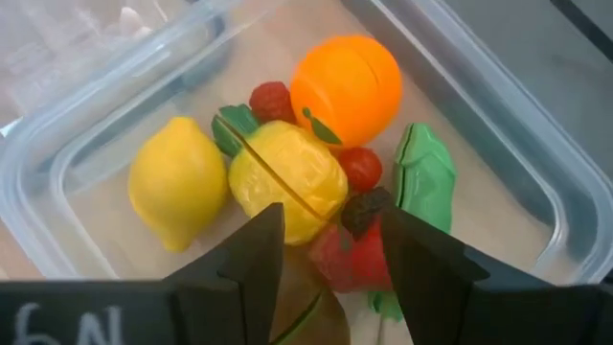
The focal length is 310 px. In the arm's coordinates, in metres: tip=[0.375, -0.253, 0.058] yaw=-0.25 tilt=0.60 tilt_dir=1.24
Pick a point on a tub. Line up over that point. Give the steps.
Tub: at (498, 144)
Spot straight below the gripper: (326, 229)
Offset right in the picture ≈ 0.077 m
Offset up in the picture ≈ 0.037 m
Picture right, in the arm's axes = (cos(yaw), sin(yaw)) = (cos(-0.25), sin(-0.25)) = (0.969, -0.247)
Picture up, in the arm's axes = (-sin(yaw), cos(yaw)) = (0.247, 0.969)
Move = offset right · picture right + offset up · picture up = 0.077 · (0.969, -0.247) + 0.037 · (0.247, 0.969) = (0.084, 0.017) m
New position = tip + move = (0.375, -0.253) + (0.084, 0.017) = (0.459, -0.236) m
Distance to move = √(0.084² + 0.017²) = 0.086 m
Lined up to begin with (within 0.02 m)? 0.086 ≥ 0.02, so no
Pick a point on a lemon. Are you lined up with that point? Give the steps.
Lemon: at (177, 182)
Spot straight below the gripper: (326, 229)
Offset right in the picture ≈ -0.064 m
Offset up in the picture ≈ 0.018 m
Picture right, in the arm's axes = (cos(yaw), sin(yaw)) = (cos(-0.25), sin(-0.25)) = (0.969, -0.247)
Picture up, in the arm's axes = (-sin(yaw), cos(yaw)) = (0.247, 0.969)
Move = offset right · picture right + offset up · picture up = -0.064 · (0.969, -0.247) + 0.018 · (0.247, 0.969) = (-0.058, 0.033) m
New position = tip + move = (0.375, -0.253) + (-0.058, 0.033) = (0.317, -0.220) m
Distance to move = √((-0.058)² + 0.033²) = 0.067 m
Lined up (within 0.02 m)? 0.067 ≥ 0.02, so no
